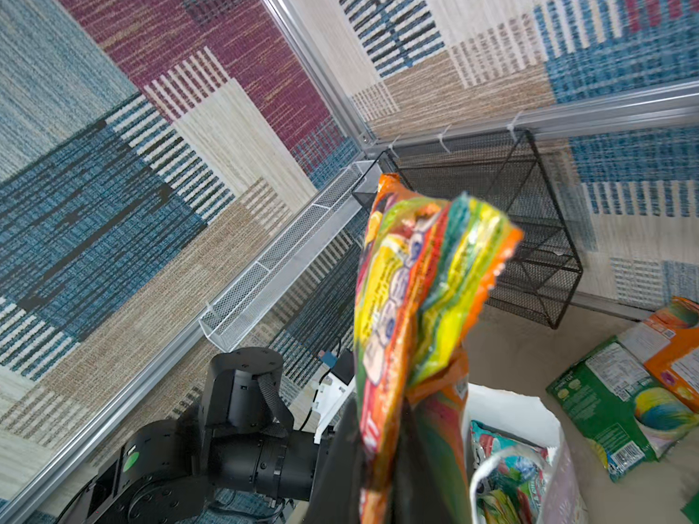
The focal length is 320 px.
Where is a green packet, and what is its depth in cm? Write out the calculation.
Position in the image: (631, 419)
Opposite edges: (584, 436), (656, 380)
Span in the image = √((656 - 584)² + (436 - 380)²) = 91 px
Real span ≈ 12.5 cm
Depth = focal length · real span / span in the image = 320 · 12.5 / 91 = 44.0 cm
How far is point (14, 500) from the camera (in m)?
0.473
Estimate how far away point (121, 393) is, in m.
0.527
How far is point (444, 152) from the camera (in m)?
0.564
